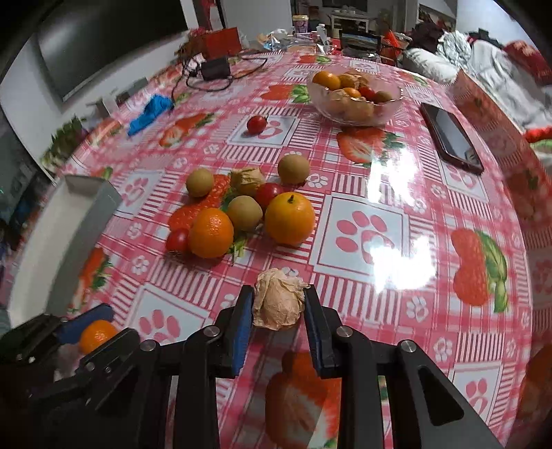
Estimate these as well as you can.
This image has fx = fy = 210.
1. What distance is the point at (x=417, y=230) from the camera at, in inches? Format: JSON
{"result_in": 5.9}
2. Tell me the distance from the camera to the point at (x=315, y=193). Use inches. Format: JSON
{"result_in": 6.9}
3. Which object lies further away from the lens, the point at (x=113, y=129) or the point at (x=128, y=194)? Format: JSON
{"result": "point at (x=113, y=129)"}
